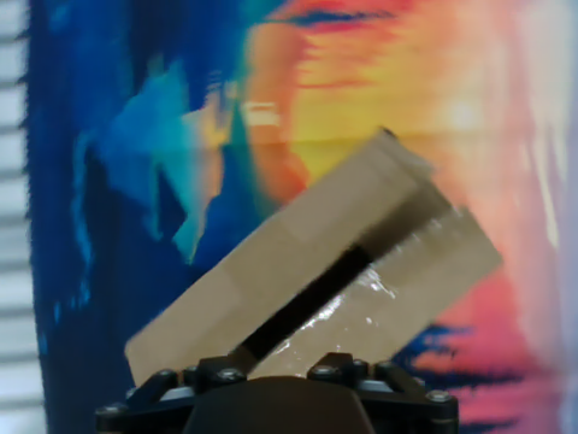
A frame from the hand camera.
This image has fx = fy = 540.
From the camera, how far is the spot at [140, 87]?
(A) 48 cm (B) 26 cm
Answer:
A
Looking at this photo, is the spot at [131, 355] or the spot at [117, 203] farther from where the picture was taken?
(A) the spot at [131, 355] (B) the spot at [117, 203]
Answer:
B
Is distance camera to the spot at [98, 357] smaller than 100 cm?
(A) No (B) Yes
Answer:
B
Find the distance between the spot at [540, 323] and the camera.
(A) 166 cm (B) 87 cm (C) 318 cm (D) 46 cm
Answer:
D
What's the range from the camera to the spot at [530, 295]?
(A) 133 cm (B) 78 cm (C) 27 cm (D) 46 cm
Answer:
D
